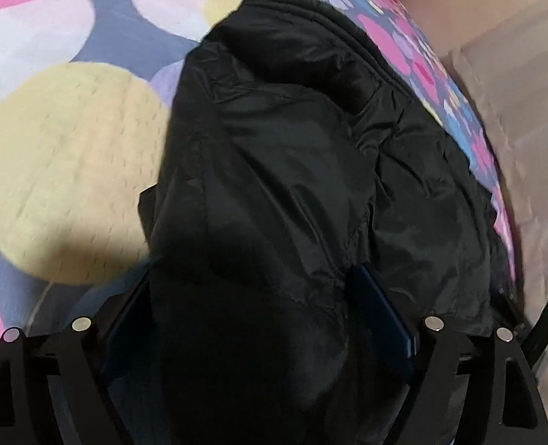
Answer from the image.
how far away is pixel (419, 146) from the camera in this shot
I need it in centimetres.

17.7 centimetres

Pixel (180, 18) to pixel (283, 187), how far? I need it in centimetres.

13.8 centimetres

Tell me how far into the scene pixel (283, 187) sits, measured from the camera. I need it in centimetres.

11.4 centimetres

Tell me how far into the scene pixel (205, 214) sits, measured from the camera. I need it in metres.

0.094 metres

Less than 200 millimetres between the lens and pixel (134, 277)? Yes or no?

yes

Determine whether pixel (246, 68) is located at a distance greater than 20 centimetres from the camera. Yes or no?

no

